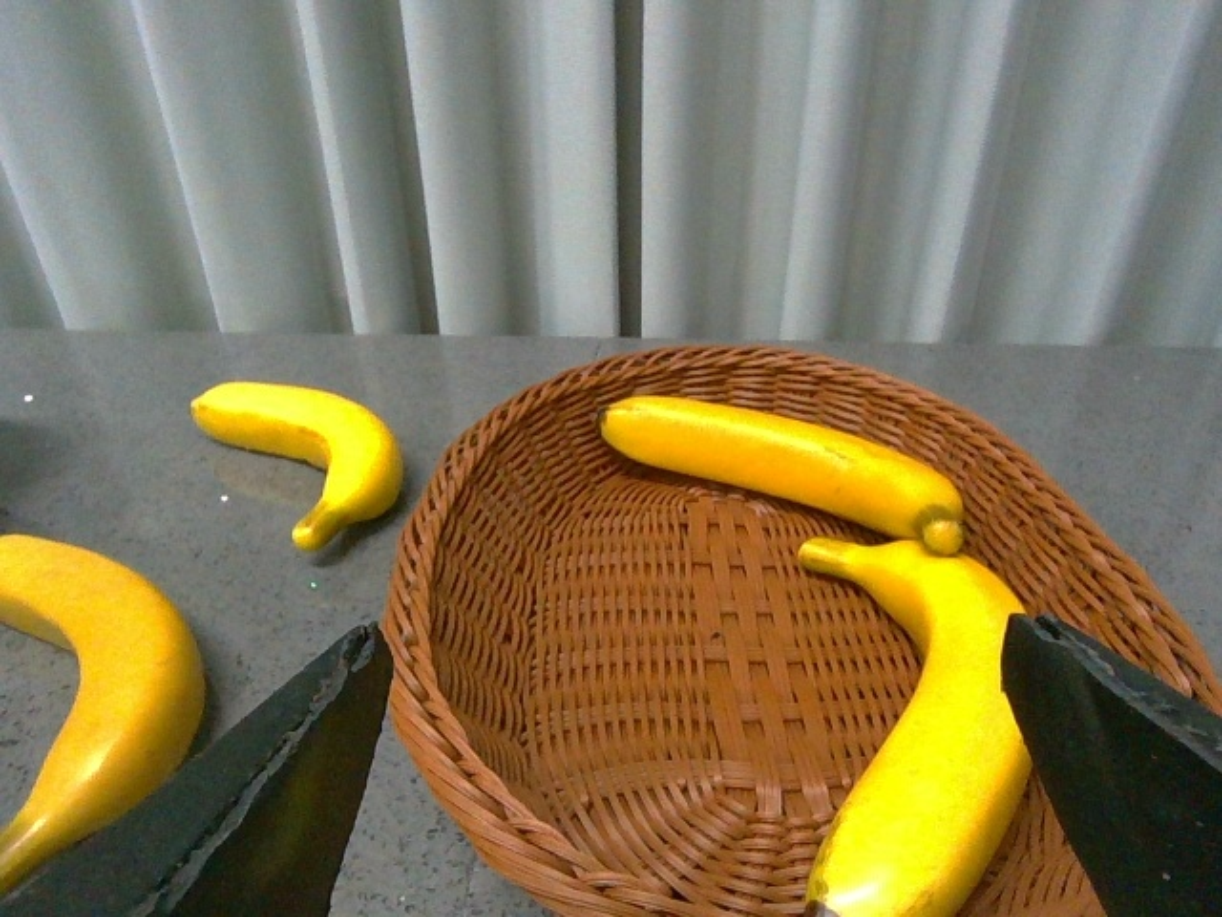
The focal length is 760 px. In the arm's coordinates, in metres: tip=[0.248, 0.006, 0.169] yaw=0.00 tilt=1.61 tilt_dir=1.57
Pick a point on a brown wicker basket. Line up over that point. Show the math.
Brown wicker basket: pixel (642, 707)
Going straight down, the gripper lands: below the image
Gap right in the image ≈ -0.001 m
Gap up in the image ≈ 0.127 m
Image right, in the arm's axes = (cos(yaw), sin(yaw)) = (cos(0.00), sin(0.00)) = (1.000, 0.000)
Image up, in the arm's axes = (-sin(yaw), cos(yaw)) = (0.000, 1.000)
Move = gap right * image right + gap up * image up = -0.001 * (1.000, 0.000) + 0.127 * (0.000, 1.000) = (-0.001, 0.127) m
New position = tip + move = (0.248, 0.006) + (-0.001, 0.127) = (0.247, 0.133) m
Distance to move = sqrt((-0.001)^2 + 0.127^2) = 0.127 m
Lined up before the move (within 0.02 m)? 0.127 >= 0.02, so no
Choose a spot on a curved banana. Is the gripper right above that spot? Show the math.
Curved banana: pixel (125, 736)
Going straight down, the gripper lands: below the image
Gap right in the image ≈ -0.165 m
Gap up in the image ≈ 0.092 m
Image right, in the arm's axes = (cos(yaw), sin(yaw)) = (cos(0.00), sin(0.00)) = (1.000, 0.000)
Image up, in the arm's axes = (-sin(yaw), cos(yaw)) = (0.000, 1.000)
Move = gap right * image right + gap up * image up = -0.165 * (1.000, 0.000) + 0.092 * (0.000, 1.000) = (-0.165, 0.092) m
New position = tip + move = (0.248, 0.006) + (-0.165, 0.092) = (0.083, 0.098) m
Distance to move = sqrt((-0.165)^2 + 0.092^2) = 0.189 m
Lined up (within 0.02 m)? 0.189 >= 0.02, so no
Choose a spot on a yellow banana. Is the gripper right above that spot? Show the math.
Yellow banana: pixel (829, 469)
Going straight down, the gripper lands: below the image
Gap right in the image ≈ 0.090 m
Gap up in the image ≈ 0.236 m
Image right, in the arm's axes = (cos(yaw), sin(yaw)) = (cos(0.00), sin(0.00)) = (1.000, 0.000)
Image up, in the arm's axes = (-sin(yaw), cos(yaw)) = (0.000, 1.000)
Move = gap right * image right + gap up * image up = 0.090 * (1.000, 0.000) + 0.236 * (0.000, 1.000) = (0.090, 0.236) m
New position = tip + move = (0.248, 0.006) + (0.090, 0.236) = (0.338, 0.242) m
Distance to move = sqrt(0.090^2 + 0.236^2) = 0.253 m
Lined up (within 0.02 m)? 0.253 >= 0.02, so no
